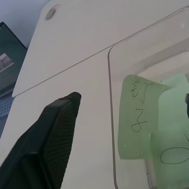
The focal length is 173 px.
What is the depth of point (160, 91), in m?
0.203
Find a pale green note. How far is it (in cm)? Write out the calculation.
Pixel: (139, 117)
Endpoints: (123, 159), (148, 80)
Size in pixels = √((148 - 123)² + (159 - 80)²) = 83 px
Real size ≈ 8.8 cm
Distance = focal length · real size / size in pixels = 173 · 8.8 / 83 = 18.3 cm
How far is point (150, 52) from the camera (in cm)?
24.7
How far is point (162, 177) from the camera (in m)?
0.166
